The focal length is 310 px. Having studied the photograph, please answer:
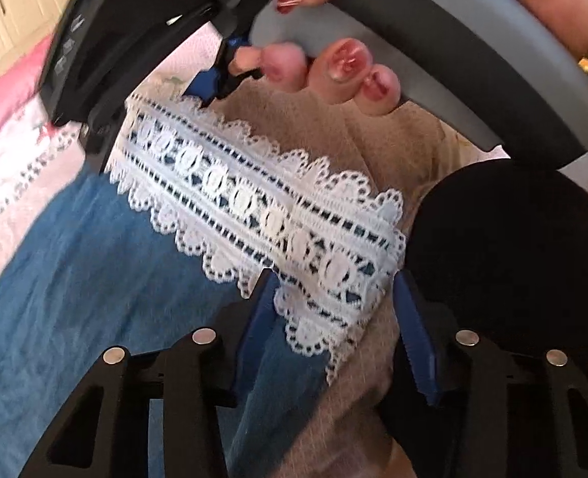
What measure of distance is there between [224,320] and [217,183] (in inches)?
2.78

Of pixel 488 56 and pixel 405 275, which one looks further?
pixel 405 275

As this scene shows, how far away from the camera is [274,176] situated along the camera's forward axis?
5.10 inches

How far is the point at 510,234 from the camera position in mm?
106

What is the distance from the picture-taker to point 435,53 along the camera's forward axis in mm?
60

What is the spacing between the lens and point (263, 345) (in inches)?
3.52

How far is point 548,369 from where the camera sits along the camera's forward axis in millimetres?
49

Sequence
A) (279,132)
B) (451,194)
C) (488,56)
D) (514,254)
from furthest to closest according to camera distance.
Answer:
(279,132), (451,194), (514,254), (488,56)

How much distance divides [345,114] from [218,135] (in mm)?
74

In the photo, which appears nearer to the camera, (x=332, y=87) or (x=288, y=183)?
(x=332, y=87)

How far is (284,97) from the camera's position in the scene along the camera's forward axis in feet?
0.590

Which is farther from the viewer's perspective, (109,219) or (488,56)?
(109,219)

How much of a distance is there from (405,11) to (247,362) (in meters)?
0.097

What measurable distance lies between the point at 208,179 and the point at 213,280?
0.047m

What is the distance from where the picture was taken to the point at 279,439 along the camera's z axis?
3.78 inches

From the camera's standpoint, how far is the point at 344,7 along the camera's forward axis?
64 mm

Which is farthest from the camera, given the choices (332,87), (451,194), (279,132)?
(279,132)

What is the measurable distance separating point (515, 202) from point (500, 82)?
0.076 meters

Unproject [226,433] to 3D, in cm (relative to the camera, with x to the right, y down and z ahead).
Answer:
(-2.6, 7.0, 9.5)

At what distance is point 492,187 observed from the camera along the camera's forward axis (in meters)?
0.124

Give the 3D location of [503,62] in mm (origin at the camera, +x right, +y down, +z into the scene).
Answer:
(48, -40, 52)

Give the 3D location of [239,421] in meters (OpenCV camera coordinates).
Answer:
(-0.021, 0.065, 0.096)

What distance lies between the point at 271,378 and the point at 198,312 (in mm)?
38
